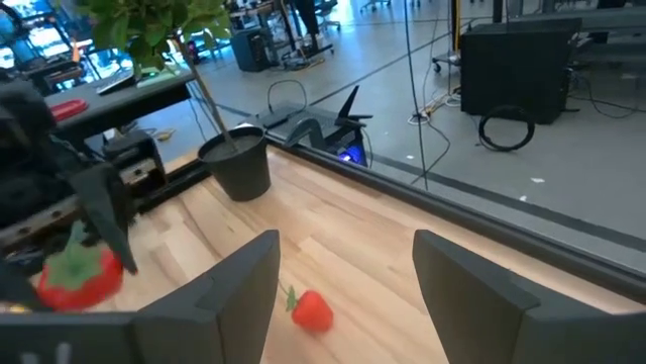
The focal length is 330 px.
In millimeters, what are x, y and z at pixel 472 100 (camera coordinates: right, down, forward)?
(1083, -589, 2306)

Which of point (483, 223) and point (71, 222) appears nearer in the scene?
point (71, 222)

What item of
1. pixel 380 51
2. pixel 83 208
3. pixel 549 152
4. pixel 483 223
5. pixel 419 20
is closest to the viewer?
pixel 83 208

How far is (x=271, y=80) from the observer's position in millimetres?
4390

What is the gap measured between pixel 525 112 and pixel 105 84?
6.936ft

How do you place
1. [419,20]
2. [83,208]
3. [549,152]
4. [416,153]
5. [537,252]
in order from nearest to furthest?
1. [83,208]
2. [537,252]
3. [549,152]
4. [416,153]
5. [419,20]

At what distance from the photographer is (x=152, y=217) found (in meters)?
0.610

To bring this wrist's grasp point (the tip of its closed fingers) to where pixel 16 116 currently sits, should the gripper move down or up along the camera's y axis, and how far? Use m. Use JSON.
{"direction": "up", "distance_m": 0.059}

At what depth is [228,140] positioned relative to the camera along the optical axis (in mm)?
564

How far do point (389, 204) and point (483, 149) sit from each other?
5.868ft

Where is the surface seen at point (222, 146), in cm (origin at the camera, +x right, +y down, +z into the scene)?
(-17.5, -6.8, 58.6)

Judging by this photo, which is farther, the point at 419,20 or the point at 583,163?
the point at 419,20

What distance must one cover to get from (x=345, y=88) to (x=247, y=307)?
355.4 centimetres

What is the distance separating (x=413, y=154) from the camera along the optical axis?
2158mm

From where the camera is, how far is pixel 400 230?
440 mm

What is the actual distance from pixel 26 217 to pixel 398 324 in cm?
32.1

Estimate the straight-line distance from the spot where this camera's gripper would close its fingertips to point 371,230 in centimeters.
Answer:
35.1

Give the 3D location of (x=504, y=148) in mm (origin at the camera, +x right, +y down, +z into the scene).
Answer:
(1090, -212, 1924)

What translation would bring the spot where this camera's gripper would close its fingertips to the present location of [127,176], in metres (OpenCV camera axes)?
(-0.158, -0.024, 0.140)

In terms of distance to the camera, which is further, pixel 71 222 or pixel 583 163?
pixel 583 163

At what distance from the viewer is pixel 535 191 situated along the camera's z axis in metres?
1.617

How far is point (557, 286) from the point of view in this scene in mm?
325

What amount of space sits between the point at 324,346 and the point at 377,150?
2058mm

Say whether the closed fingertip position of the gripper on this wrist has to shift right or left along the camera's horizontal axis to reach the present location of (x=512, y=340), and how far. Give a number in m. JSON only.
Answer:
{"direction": "right", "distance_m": 0.026}

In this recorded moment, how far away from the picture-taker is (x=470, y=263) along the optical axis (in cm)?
7.9

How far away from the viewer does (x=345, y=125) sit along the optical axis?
3.749ft

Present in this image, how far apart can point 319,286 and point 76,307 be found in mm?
254
